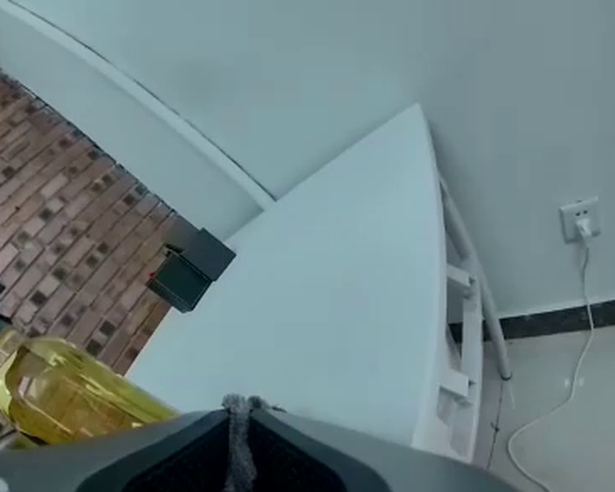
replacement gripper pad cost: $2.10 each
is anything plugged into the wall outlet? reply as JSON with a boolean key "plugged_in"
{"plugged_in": true}

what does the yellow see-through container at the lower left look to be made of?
It looks like clear plastic.

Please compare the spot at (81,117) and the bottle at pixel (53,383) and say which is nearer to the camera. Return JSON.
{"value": "bottle at pixel (53,383)"}

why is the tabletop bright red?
it's not red, it's white

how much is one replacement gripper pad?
One replacement gripper pad costs $2.10.

